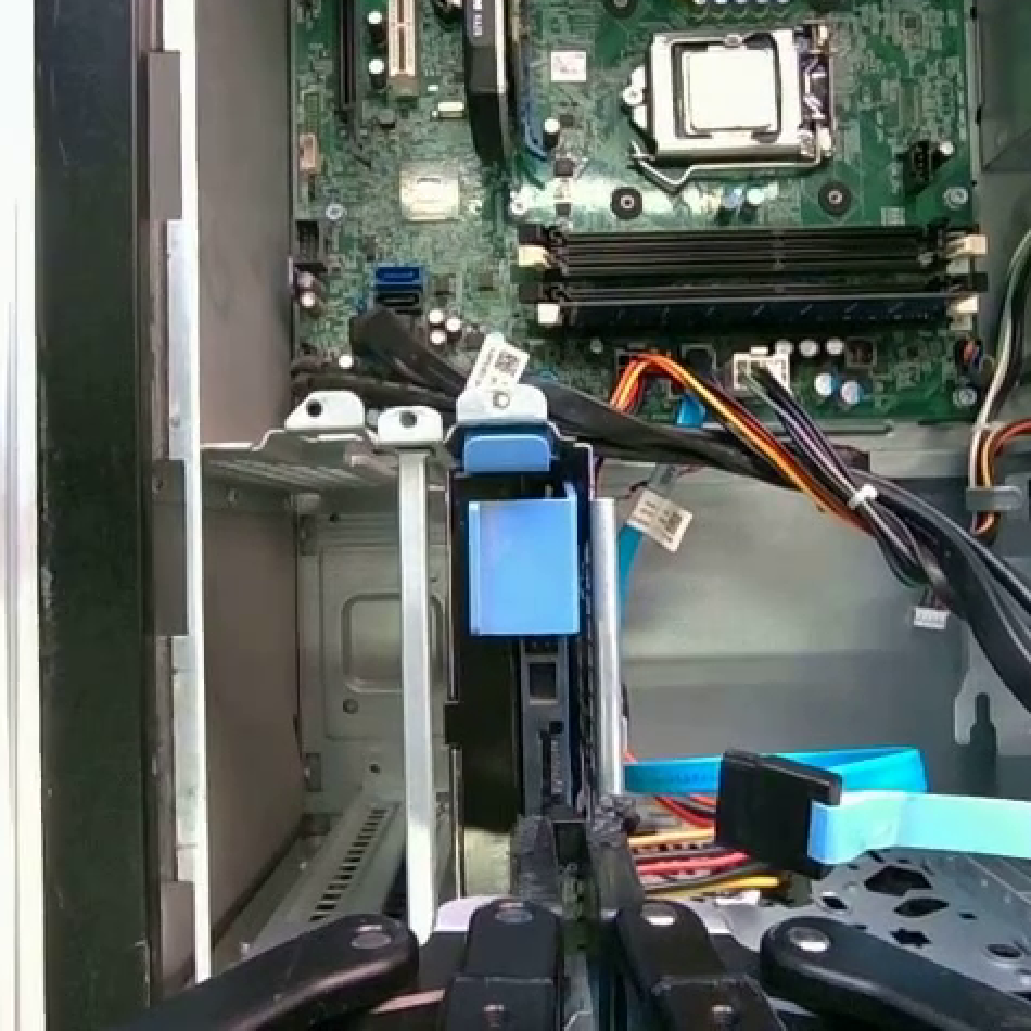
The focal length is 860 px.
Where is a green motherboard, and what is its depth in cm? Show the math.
Position in the image: (393, 185)
Endpoints: (294, 205), (973, 205)
Size in the image = 973 - 294 = 679 px
Real size: about 24.5 cm
Distance = focal length * real size / size in the image = 860 * 24.5 / 679 = 31.0 cm
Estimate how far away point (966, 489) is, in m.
0.291
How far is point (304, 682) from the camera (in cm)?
31.6
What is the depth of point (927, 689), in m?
0.320
